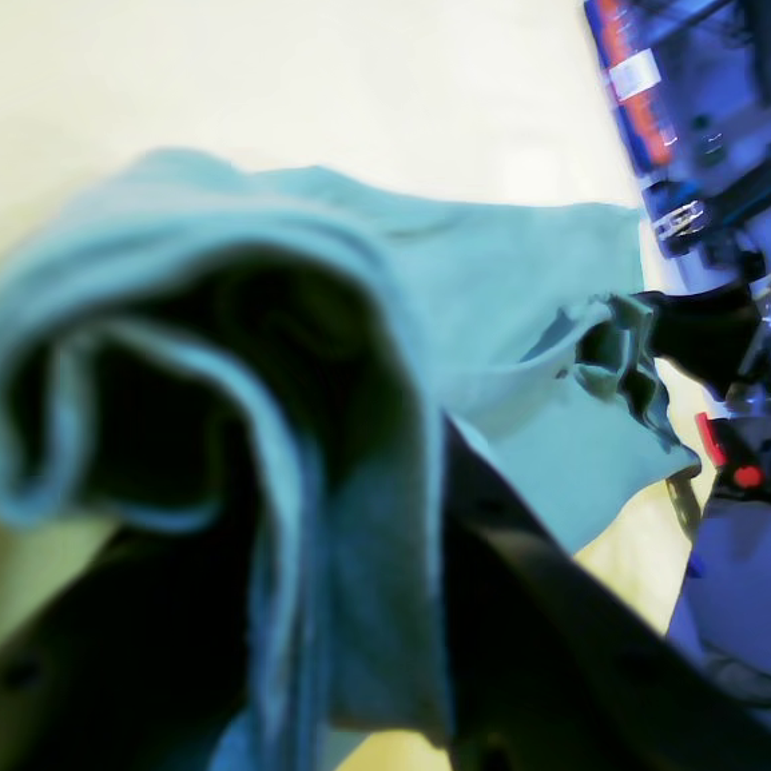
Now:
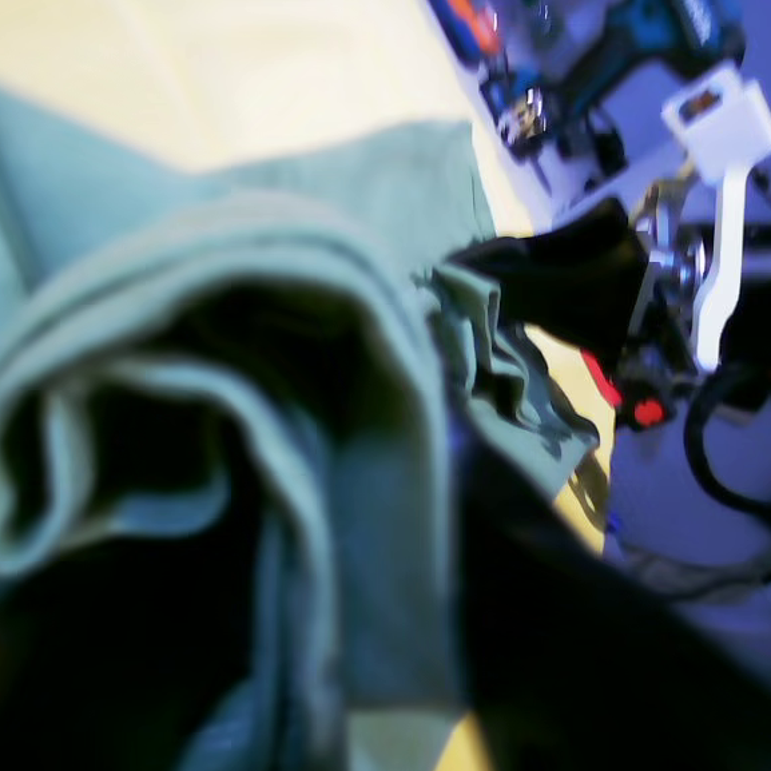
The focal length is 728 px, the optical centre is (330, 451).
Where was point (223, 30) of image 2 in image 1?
[500, 123]
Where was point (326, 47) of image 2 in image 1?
[551, 141]
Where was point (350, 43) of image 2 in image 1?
[565, 140]
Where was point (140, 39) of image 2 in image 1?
[464, 124]
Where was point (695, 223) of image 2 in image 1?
out of view
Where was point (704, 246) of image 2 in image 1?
out of view
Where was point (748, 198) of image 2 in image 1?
out of view
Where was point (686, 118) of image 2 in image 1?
out of view
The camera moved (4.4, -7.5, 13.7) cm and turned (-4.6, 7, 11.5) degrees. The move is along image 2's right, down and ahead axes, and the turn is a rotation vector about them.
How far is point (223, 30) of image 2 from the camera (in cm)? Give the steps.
In image 1: (500, 123)
Lens distortion: small
With the camera's turn undone = (500, 123) rotated by (4.6, -7, -11.5) degrees = (338, 36)
Parallax in x = 338 - 223 = 115 px
Pixels from centre = 338 - 330 = 8 px
Depth = (focal length * move right - pixels from centre * move ahead) / parallax = (728 * 4.4 - 8 * 13.7) / 115 = (3203.2 - 109.6) / 115 = 3093.6 / 115 = 26.9 cm
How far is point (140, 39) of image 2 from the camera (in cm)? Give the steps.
In image 1: (464, 124)
Lens distortion: small
With the camera's turn undone = (464, 124) rotated by (4.6, -7, -11.5) degrees = (302, 43)
Parallax in x = 302 - 140 = 162 px
Pixels from centre = 302 - 330 = -28 px
Depth = (focal length * move right - pixels from centre * move ahead) / parallax = (728 * 4.4 - (-28) * 13.7) / 162 = (3203.2 - (-383.6)) / 162 = 3586.8 / 162 = 22.1 cm
